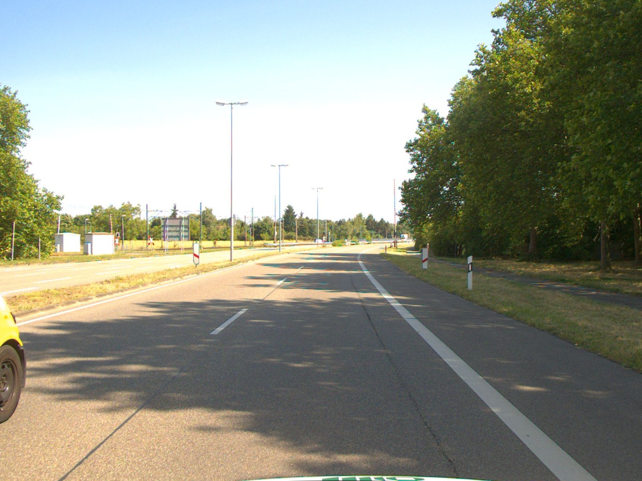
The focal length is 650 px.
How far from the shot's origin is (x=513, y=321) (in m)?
12.7

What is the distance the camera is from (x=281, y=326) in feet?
38.6

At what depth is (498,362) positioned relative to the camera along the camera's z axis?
27.5 ft

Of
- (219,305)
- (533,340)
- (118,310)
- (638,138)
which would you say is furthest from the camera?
(638,138)

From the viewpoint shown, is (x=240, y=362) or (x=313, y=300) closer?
(x=240, y=362)

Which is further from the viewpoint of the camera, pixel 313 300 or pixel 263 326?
pixel 313 300

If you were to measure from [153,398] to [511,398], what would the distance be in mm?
3549

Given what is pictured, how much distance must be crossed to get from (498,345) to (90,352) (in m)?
5.82

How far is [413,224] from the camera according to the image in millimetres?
65308

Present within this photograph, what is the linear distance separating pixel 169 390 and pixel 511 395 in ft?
11.5

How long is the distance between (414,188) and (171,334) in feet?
174

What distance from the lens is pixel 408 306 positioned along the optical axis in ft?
50.2

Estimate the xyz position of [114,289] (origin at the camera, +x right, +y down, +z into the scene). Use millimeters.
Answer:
(-6045, 1373, 19179)

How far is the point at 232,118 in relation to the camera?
43.2m

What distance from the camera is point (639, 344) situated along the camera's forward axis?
933cm

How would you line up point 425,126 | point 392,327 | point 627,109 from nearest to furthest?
point 392,327 < point 627,109 < point 425,126

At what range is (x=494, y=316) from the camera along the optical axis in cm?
1359

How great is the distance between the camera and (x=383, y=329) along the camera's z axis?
11374 millimetres

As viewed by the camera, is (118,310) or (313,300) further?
(313,300)

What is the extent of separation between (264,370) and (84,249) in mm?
75477

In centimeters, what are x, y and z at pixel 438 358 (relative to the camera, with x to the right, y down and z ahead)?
(155, 149, 855)

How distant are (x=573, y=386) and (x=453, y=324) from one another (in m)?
5.23

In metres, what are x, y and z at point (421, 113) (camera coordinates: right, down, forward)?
(10.23, -12.30, 65.48)
